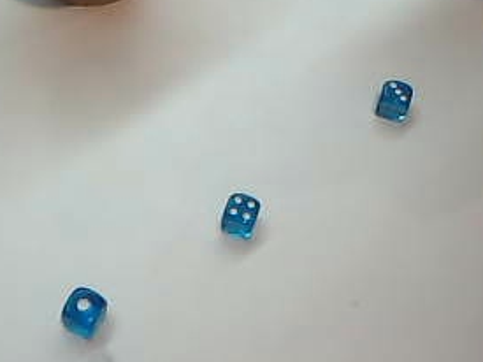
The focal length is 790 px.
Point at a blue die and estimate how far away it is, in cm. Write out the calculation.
Position in the image: (85, 310)
Opposite edges: (65, 302), (103, 321)
Span in pixels = sqrt((103 - 65)**2 + (321 - 302)**2) = 42 px
True span ~ 1.4 cm
Distance = focal length * true span / span in pixels = 790 * 1.4 / 42 = 26.3 cm
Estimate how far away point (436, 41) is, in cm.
34.4
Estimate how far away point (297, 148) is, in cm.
30.8
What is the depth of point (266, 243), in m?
0.283
